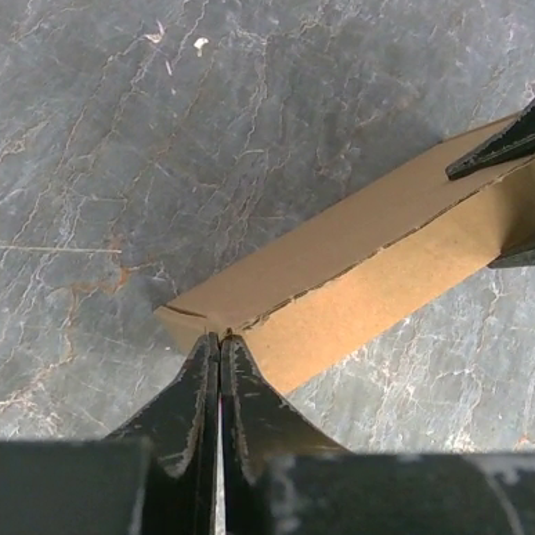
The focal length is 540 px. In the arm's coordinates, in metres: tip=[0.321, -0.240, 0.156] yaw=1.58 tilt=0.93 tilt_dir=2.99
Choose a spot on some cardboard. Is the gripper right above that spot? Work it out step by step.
Cardboard: pixel (338, 279)
Going straight down, the gripper lands at: (170, 327)
Gap right in the image ≈ 0.038 m
Gap up in the image ≈ 0.020 m
Image right, in the arm's axes = (cos(yaw), sin(yaw)) = (cos(1.58), sin(1.58)) = (-0.009, 1.000)
Image up, in the arm's axes = (-sin(yaw), cos(yaw)) = (-1.000, -0.009)
Move = gap right * image right + gap up * image up = 0.038 * (-0.009, 1.000) + 0.020 * (-1.000, -0.009) = (-0.020, 0.038) m
Goal = tip + move = (0.321, -0.240) + (-0.020, 0.038) = (0.301, -0.202) m
Length of the move = sqrt((-0.020)^2 + 0.038^2) = 0.043 m
Lined up (within 0.02 m)? 0.043 >= 0.02, so no
